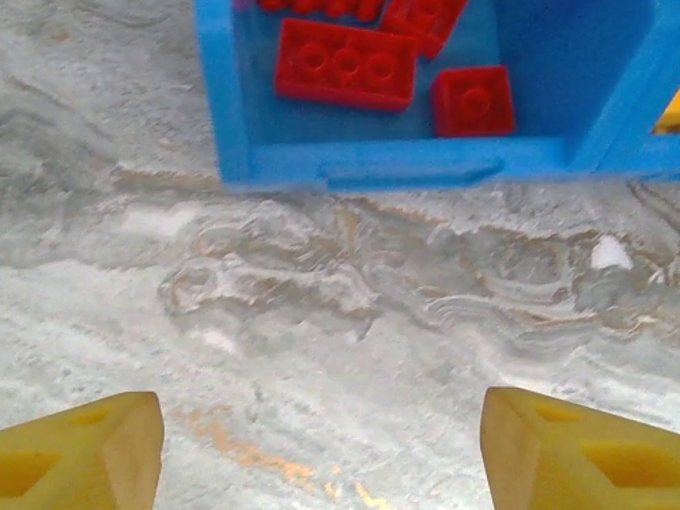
the red oblong lego at (331, 63) z-depth (centimeters): 25.1
the red square plastic brick at (473, 106) z-depth (centimeters): 25.0
the bright blue plastic tray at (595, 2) z-depth (centimeters): 19.4
